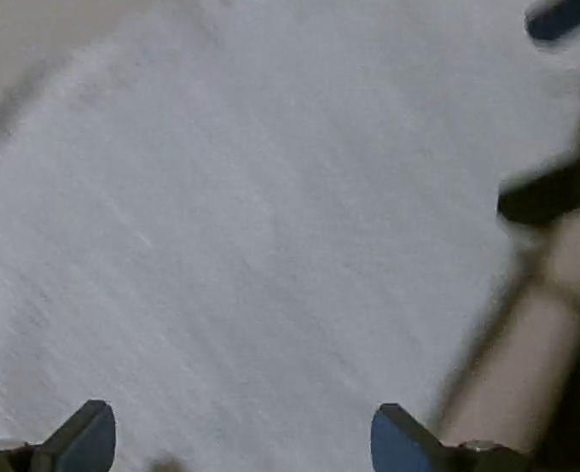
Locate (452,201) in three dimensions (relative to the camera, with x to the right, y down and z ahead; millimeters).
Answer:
(63, -13, 240)

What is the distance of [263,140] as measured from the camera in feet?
0.90

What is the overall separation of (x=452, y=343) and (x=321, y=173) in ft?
0.30

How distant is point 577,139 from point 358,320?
0.451 ft

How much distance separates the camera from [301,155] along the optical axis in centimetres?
26.5

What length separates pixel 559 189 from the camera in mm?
178

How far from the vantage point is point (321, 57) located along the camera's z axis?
12.36 inches

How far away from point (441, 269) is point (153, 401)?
10.7cm

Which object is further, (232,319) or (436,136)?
(436,136)

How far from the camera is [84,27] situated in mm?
393

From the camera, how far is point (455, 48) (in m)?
0.31

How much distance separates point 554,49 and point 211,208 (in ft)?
0.66

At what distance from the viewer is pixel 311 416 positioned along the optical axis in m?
0.18

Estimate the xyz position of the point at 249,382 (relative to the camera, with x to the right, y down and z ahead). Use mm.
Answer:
(-12, 46, 195)

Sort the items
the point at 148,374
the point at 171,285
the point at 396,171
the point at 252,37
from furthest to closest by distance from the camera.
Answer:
the point at 252,37
the point at 396,171
the point at 171,285
the point at 148,374

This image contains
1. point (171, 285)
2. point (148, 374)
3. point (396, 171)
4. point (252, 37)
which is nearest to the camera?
point (148, 374)

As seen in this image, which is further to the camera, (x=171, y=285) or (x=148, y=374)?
(x=171, y=285)

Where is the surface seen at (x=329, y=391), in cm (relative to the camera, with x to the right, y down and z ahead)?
(1.2, 4.7, 19.0)

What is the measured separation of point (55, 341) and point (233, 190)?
0.09 meters

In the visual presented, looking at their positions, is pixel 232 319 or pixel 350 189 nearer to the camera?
pixel 232 319

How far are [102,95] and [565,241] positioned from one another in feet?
0.75

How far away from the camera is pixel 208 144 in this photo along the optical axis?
277mm

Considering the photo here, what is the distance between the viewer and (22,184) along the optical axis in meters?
0.27
